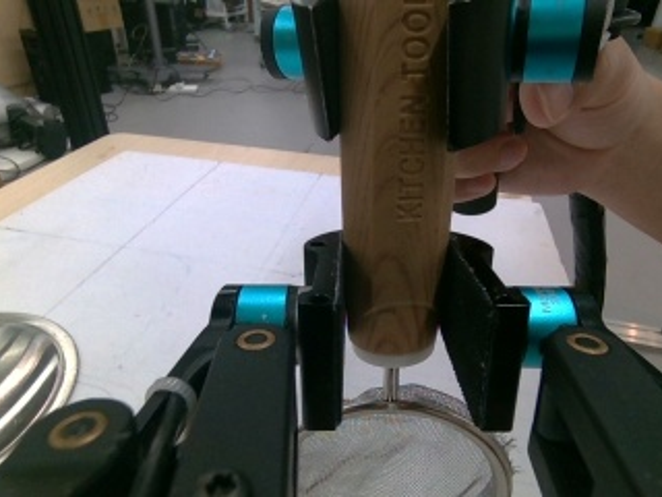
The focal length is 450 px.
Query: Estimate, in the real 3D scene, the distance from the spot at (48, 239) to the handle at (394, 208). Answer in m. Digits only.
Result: 0.403
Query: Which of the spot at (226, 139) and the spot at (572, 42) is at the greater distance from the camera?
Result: spot at (226, 139)
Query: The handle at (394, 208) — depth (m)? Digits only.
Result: 0.084
